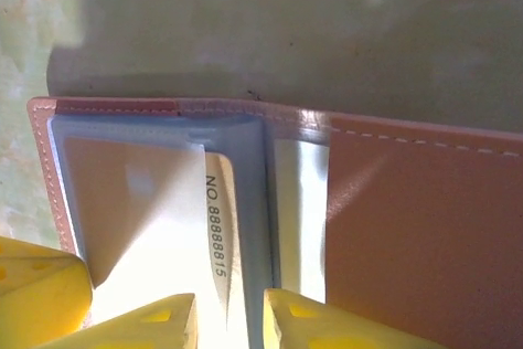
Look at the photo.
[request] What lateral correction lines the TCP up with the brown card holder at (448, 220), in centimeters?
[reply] Right by 3.8 centimeters
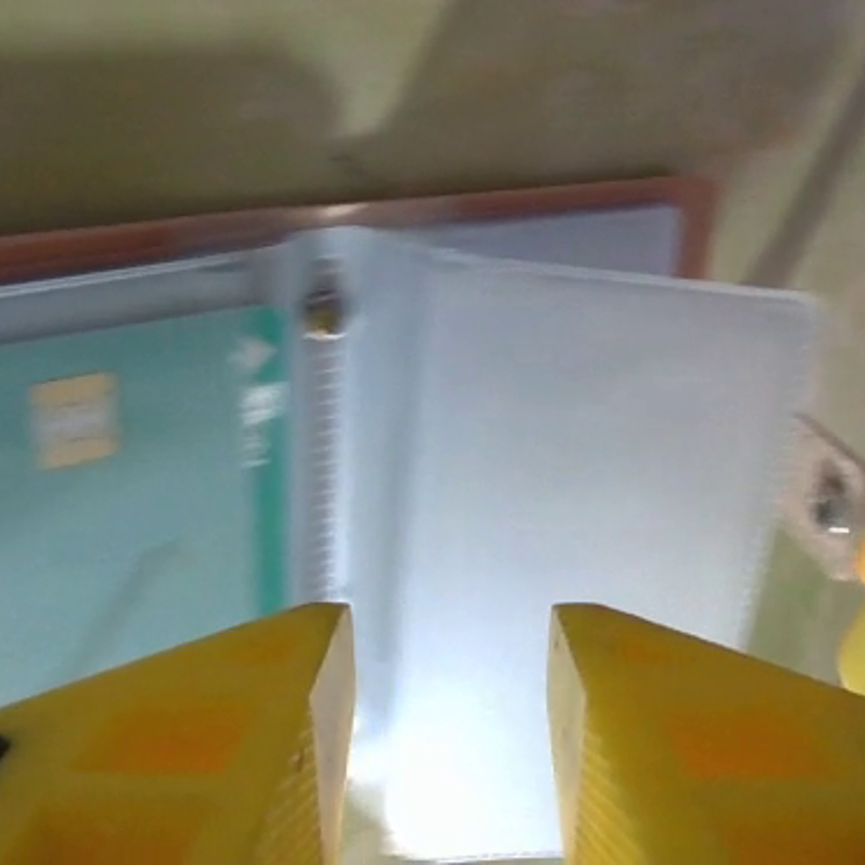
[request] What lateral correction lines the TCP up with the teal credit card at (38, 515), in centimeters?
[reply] Left by 4.7 centimeters
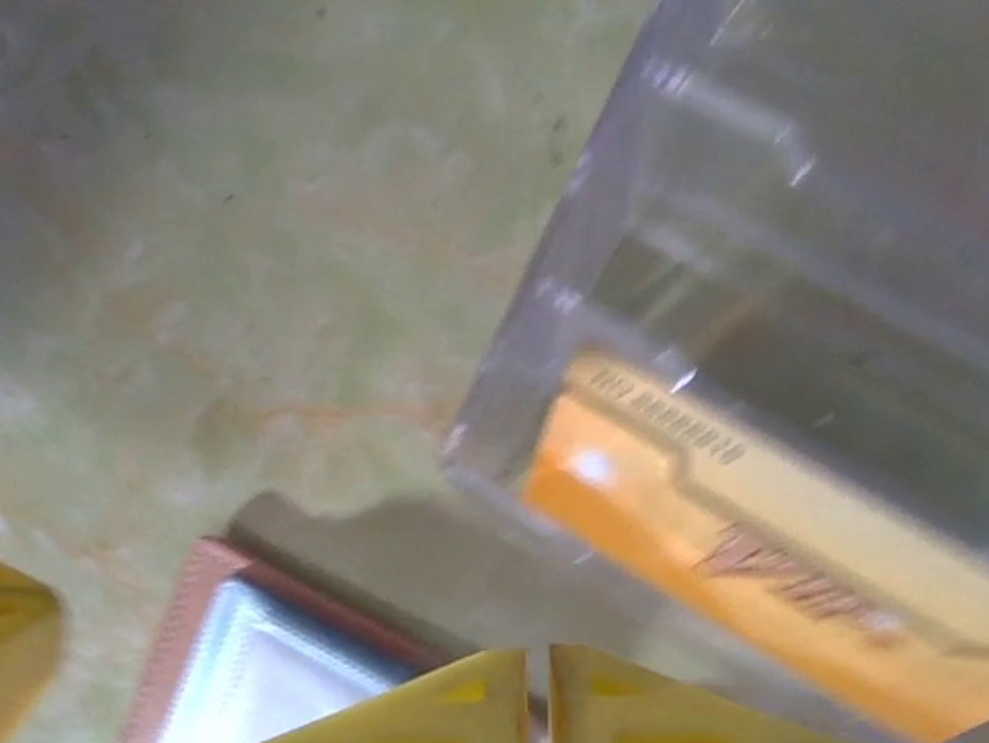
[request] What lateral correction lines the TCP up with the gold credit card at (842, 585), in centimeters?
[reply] Right by 4.8 centimeters
